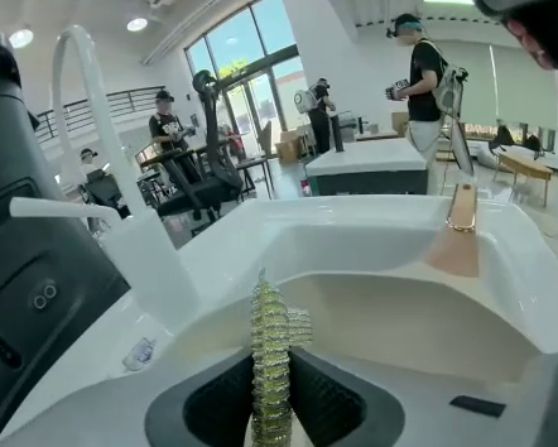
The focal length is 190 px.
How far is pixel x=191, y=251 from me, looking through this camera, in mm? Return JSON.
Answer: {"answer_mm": 259}
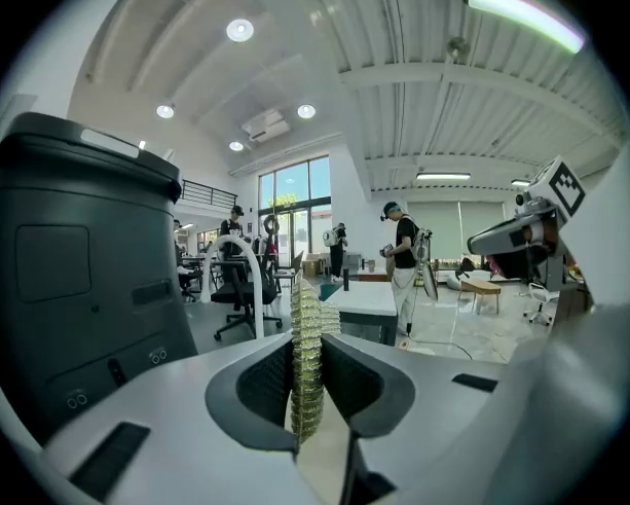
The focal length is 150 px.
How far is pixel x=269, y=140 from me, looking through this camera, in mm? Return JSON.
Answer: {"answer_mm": 4976}
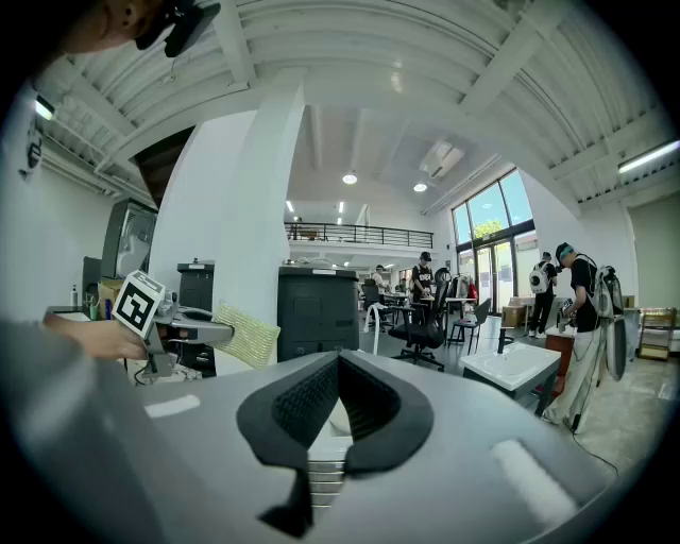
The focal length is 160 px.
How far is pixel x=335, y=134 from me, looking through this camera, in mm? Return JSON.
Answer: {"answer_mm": 3917}
